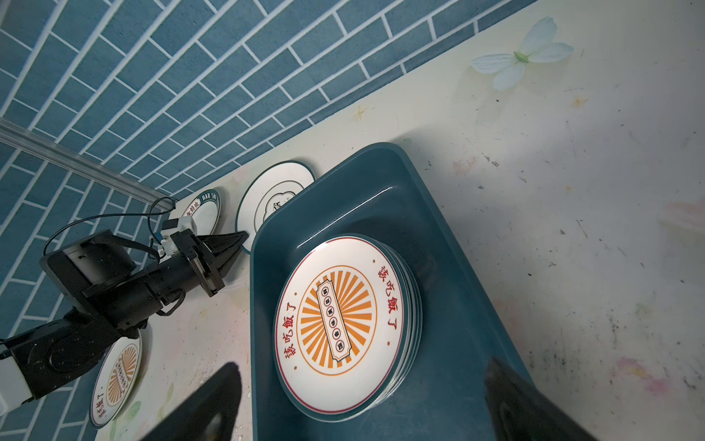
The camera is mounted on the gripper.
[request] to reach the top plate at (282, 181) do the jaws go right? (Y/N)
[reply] N.
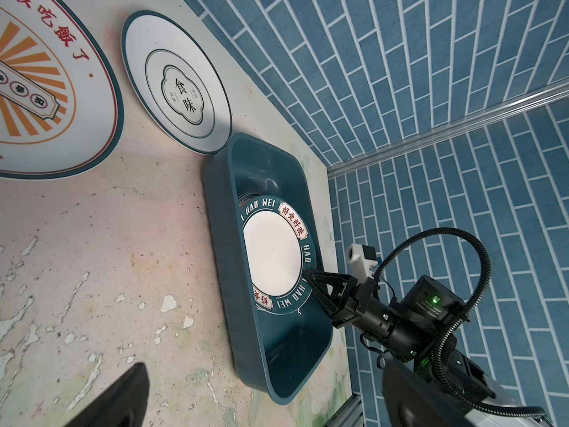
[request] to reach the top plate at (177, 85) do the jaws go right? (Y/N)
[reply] N.
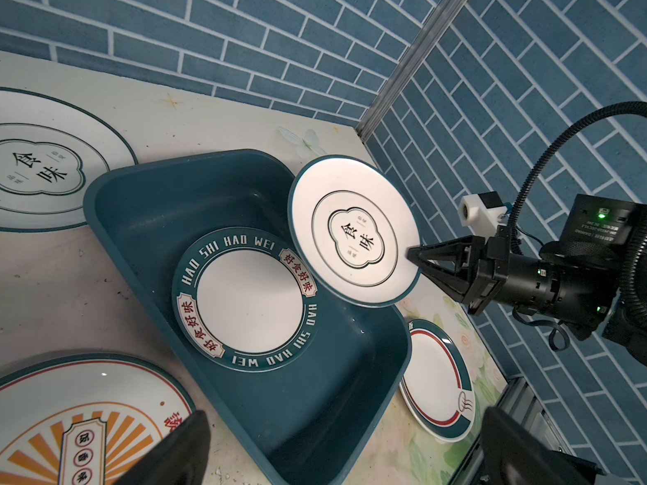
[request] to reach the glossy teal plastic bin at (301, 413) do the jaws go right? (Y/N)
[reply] N.
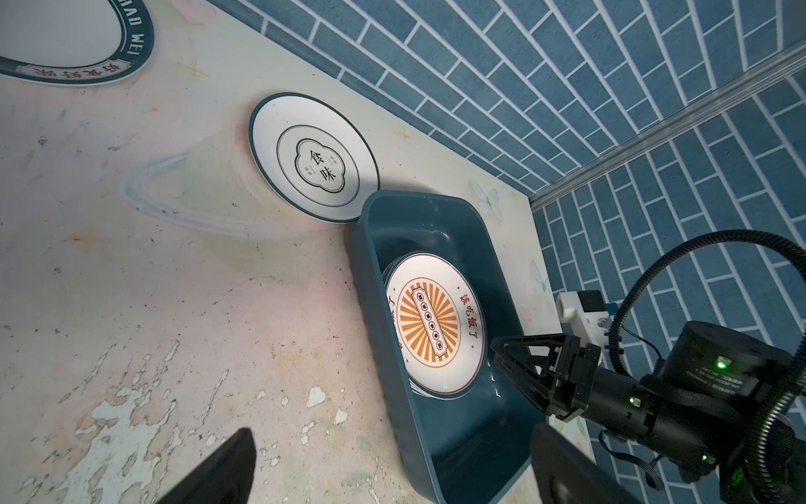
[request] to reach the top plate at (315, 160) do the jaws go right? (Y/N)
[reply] N.
